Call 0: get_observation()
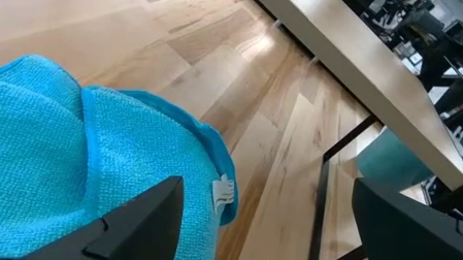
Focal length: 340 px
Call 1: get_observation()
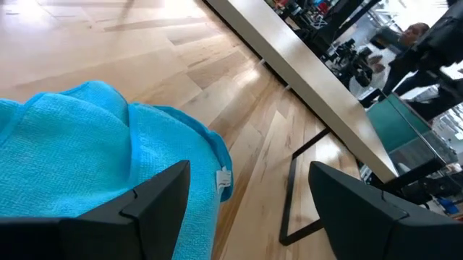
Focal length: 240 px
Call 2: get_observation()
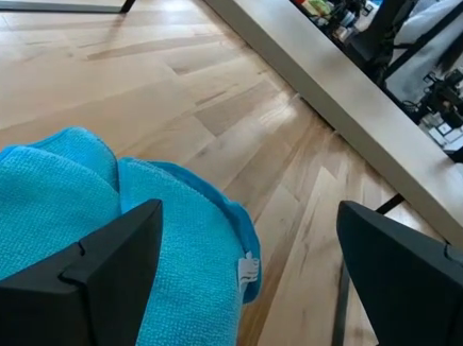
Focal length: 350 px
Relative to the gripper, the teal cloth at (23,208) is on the left.
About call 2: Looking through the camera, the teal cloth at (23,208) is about 18.4 cm away.
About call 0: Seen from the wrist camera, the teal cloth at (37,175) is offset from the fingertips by 11.8 cm to the left.
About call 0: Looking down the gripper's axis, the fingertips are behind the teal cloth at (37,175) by 5.8 cm.
